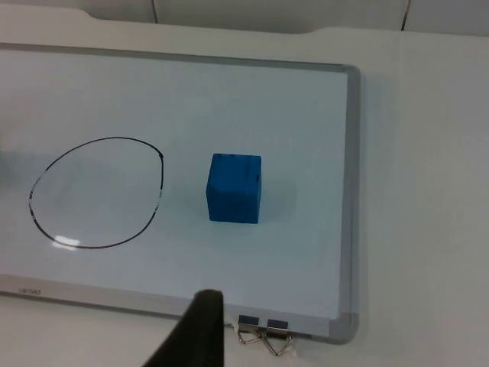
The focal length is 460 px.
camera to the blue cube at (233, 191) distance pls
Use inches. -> 16.8 in
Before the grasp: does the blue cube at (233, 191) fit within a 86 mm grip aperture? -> Yes
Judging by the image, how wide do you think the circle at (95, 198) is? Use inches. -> 5.6 in
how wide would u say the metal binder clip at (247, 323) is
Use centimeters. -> 1.9 cm
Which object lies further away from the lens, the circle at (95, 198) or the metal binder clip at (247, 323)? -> The circle
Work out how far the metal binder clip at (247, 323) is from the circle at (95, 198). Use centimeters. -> 21.5 cm
